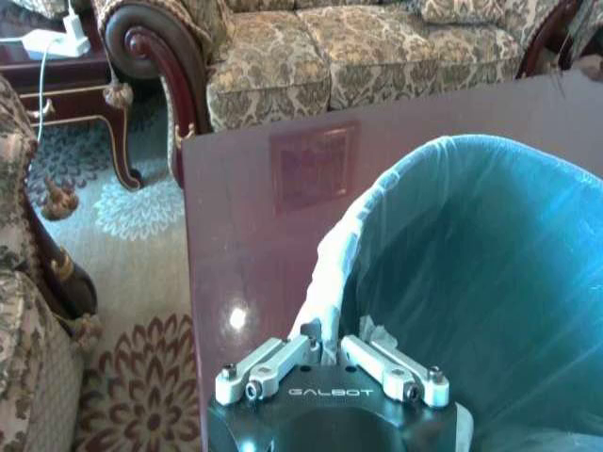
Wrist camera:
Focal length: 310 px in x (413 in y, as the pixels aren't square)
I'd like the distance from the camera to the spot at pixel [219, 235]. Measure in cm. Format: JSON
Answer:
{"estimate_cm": 67.5}
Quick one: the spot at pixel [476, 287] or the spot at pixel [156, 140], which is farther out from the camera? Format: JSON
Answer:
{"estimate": "spot at pixel [156, 140]"}
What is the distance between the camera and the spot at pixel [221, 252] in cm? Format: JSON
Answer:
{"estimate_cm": 65.1}
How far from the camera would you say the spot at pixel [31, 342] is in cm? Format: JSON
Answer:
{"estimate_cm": 64.9}
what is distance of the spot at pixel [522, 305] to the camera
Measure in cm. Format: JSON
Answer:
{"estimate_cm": 24.6}
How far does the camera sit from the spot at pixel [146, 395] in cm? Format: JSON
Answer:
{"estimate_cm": 97.6}
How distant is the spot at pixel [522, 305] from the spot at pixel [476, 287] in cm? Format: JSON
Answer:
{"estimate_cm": 3.5}
